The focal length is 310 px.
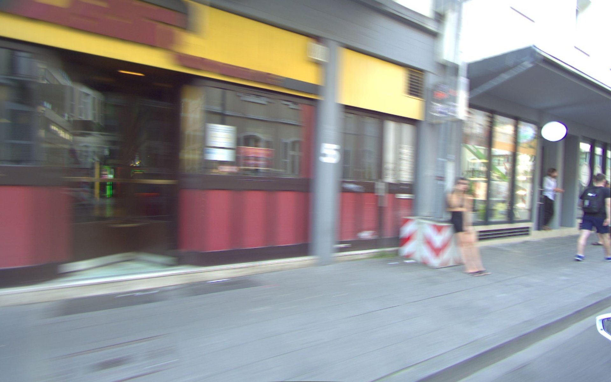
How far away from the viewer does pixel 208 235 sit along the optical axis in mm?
4370

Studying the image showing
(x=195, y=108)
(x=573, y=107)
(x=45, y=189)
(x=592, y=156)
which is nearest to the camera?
(x=45, y=189)

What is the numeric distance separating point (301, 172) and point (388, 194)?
203 cm

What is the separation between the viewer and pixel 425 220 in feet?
18.3

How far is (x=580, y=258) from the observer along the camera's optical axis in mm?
6561

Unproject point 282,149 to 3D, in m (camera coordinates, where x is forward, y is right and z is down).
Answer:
(6.05, -0.49, -0.81)

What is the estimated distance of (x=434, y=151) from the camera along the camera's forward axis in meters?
6.59

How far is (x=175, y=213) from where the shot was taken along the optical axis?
5324 millimetres

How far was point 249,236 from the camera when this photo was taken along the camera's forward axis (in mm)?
4737

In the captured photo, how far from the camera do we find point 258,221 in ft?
15.6

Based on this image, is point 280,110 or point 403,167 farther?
point 403,167

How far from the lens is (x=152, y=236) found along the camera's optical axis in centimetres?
429

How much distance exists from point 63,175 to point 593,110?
12.5 meters

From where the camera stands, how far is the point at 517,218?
8507 millimetres

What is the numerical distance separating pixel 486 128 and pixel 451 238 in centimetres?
348

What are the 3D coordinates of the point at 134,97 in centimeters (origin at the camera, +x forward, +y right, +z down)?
(438, -242, -129)

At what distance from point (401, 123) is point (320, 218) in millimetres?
2701

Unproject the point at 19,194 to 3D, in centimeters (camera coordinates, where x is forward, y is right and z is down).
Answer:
(333, -306, 1)

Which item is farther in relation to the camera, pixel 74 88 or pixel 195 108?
pixel 74 88

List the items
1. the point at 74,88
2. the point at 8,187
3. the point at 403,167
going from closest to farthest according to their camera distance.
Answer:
the point at 8,187
the point at 74,88
the point at 403,167

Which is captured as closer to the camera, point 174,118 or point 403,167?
point 174,118

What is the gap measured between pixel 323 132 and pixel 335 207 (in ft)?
4.23

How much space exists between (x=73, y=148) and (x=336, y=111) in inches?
161
